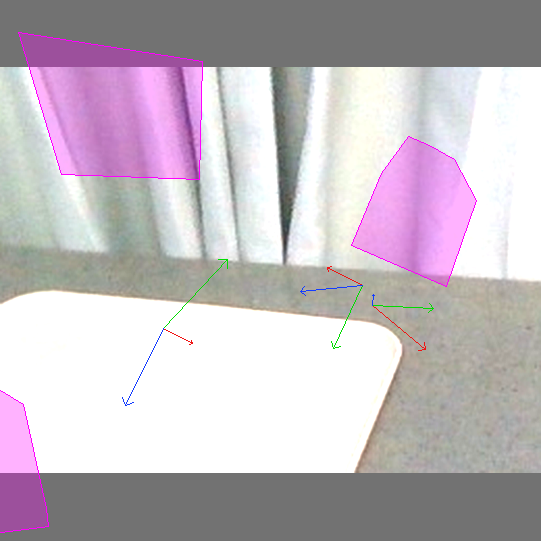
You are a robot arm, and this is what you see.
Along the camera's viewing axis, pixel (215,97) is 658 millimetres out.
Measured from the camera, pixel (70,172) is 746 millimetres away.
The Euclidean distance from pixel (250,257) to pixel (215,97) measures 142 millimetres.
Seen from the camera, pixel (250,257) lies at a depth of 730 millimetres.
